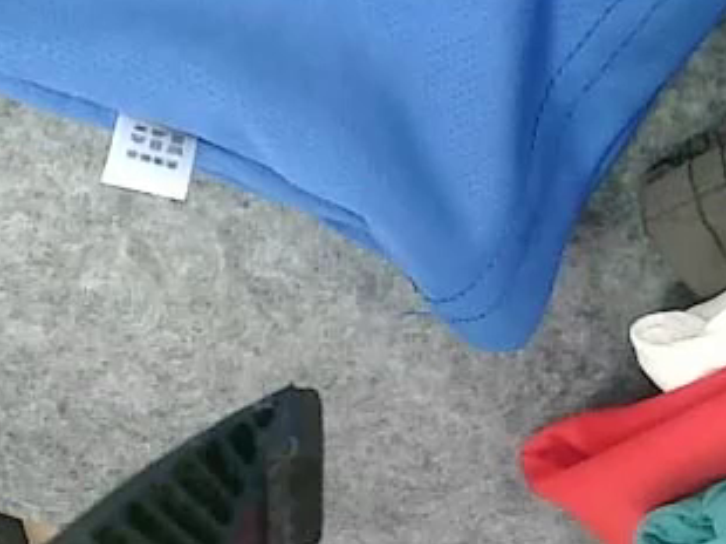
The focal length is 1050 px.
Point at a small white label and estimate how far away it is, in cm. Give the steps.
Position in the image: (153, 155)
Endpoints: (111, 149), (190, 170)
Size in pixels = √((190 − 111)² + (170 − 149)²) = 82 px
True size ≈ 1.4 cm
Depth = focal length × true size / size in pixels = 1050 × 1.4 / 82 = 17.9 cm
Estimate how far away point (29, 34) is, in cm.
17.4
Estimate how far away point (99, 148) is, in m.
0.207
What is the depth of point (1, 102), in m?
0.204
